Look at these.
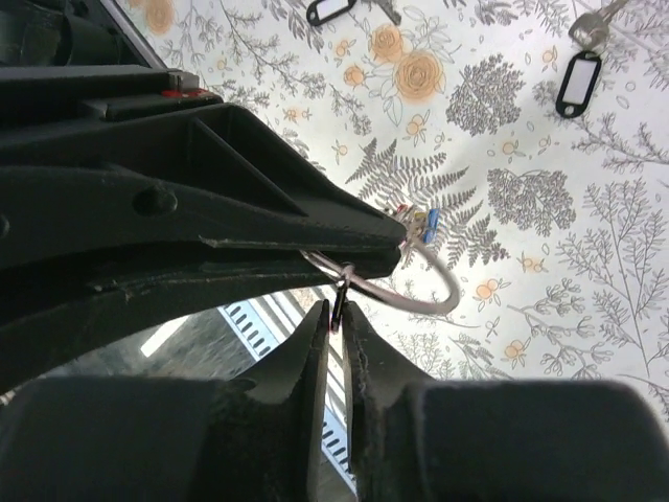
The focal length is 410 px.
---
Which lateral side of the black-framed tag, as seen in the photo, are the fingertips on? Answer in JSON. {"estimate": "left"}
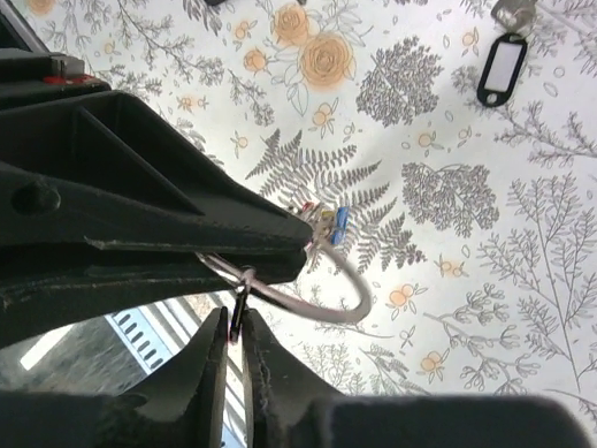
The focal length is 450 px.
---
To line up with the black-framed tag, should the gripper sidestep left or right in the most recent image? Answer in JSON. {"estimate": "right"}
